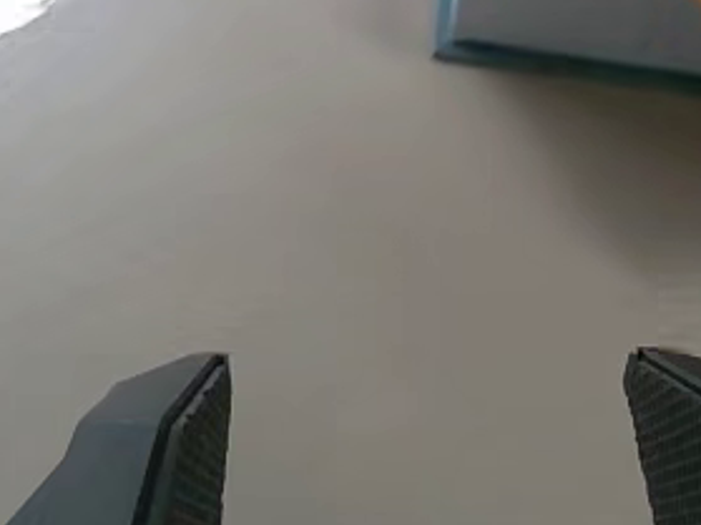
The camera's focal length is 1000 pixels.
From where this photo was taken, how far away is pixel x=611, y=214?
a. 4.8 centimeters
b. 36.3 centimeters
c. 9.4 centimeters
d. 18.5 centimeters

d.

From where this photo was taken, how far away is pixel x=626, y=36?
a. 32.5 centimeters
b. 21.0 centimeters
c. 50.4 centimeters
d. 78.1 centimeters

b.

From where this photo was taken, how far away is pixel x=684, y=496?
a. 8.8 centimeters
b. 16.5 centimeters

a.

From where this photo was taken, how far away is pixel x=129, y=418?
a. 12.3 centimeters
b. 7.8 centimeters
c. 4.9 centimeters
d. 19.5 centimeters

b.

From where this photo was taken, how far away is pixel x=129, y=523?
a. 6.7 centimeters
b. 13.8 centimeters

a.

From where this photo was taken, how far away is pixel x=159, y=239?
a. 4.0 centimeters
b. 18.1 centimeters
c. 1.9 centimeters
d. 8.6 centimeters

b.

